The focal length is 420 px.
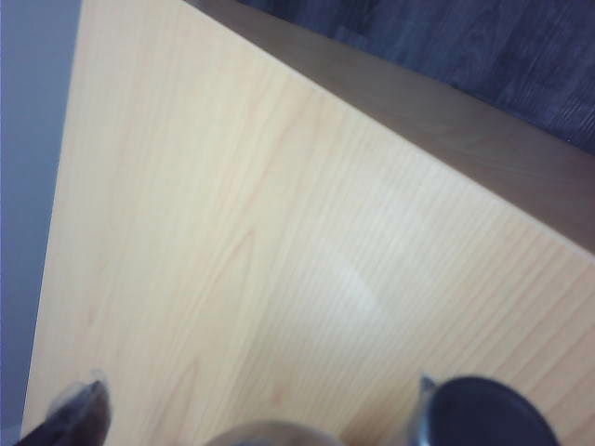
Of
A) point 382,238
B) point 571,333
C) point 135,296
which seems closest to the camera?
point 571,333

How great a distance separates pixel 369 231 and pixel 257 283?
88 mm

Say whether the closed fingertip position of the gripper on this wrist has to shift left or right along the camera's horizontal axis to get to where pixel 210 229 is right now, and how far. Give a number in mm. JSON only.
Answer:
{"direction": "left", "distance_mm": 53}

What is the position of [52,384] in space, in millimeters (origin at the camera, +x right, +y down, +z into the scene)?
(-355, 231, 601)

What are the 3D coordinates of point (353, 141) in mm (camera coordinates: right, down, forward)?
(23, -36, 192)

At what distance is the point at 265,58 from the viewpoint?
0.236 meters

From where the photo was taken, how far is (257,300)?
0.248 metres

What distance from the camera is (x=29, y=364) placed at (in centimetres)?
70.5

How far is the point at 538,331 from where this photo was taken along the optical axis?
13.9 centimetres

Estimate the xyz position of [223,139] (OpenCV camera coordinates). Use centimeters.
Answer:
(-5.0, -5.2, 26.9)

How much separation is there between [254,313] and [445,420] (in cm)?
17.9

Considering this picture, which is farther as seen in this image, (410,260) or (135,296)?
(135,296)

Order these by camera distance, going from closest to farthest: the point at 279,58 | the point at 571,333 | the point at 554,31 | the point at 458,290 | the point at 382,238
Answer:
1. the point at 571,333
2. the point at 458,290
3. the point at 382,238
4. the point at 279,58
5. the point at 554,31

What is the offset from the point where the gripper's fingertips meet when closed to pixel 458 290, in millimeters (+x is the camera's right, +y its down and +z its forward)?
(67, -11, 63)

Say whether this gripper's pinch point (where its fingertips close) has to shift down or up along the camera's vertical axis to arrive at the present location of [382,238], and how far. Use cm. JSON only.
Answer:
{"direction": "up", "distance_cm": 3.0}

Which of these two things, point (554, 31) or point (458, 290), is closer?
point (458, 290)

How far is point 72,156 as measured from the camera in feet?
1.651

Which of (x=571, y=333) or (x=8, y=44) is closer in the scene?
(x=571, y=333)

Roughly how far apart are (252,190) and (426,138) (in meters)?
0.104

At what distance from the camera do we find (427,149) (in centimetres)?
17.3

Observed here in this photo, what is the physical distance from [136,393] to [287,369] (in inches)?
8.67

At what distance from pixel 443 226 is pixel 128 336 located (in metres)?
0.331

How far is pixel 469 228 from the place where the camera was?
15.5 cm

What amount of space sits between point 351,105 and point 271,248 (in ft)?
0.296

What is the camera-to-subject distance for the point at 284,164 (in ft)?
0.748

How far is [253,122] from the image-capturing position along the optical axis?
24.6 centimetres

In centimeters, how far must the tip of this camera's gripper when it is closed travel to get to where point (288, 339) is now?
13.7
